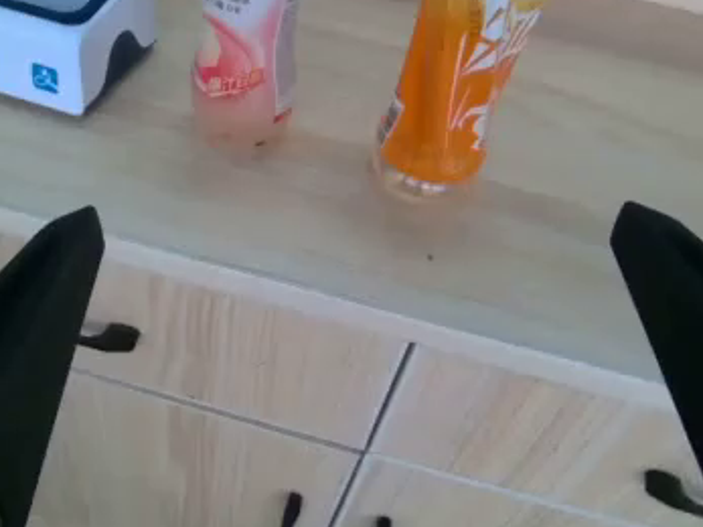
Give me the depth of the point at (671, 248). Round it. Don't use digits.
Eleven centimetres.

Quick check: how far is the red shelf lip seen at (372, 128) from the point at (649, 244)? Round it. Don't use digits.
Not in the image.

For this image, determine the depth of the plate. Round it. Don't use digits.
Not in the image.

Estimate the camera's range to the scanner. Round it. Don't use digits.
Thirty-four centimetres.

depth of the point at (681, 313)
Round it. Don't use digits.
Ten centimetres.

